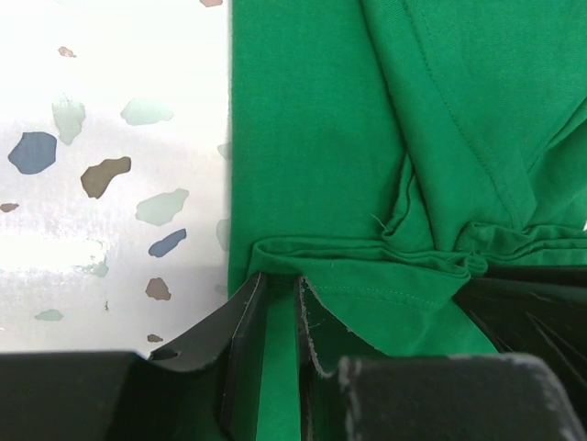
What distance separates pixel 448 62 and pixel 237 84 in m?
0.090

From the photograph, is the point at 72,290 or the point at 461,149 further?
the point at 461,149

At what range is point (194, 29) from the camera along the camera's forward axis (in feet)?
0.416

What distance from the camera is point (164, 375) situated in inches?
1.60

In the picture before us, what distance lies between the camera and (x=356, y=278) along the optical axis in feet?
0.530

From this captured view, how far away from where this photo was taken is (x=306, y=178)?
0.492ft

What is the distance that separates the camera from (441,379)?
1.27 inches

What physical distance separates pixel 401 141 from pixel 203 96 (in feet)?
0.282

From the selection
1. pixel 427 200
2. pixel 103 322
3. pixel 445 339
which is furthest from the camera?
pixel 445 339

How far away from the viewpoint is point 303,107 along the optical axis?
142 millimetres

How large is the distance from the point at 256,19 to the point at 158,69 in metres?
0.040

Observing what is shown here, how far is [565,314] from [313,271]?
9.7 centimetres

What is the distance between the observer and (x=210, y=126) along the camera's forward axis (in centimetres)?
13.6

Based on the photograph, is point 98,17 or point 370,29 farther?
point 370,29

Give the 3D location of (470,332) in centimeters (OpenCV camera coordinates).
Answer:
(9.0, 5.7, 18.8)

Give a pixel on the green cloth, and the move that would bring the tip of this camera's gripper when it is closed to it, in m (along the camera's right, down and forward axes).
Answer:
[459, 110], offset (0.079, -0.074, 0.009)

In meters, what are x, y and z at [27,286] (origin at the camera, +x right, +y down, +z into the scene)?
(-0.098, 0.023, 0.128)

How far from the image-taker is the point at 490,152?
0.168 metres
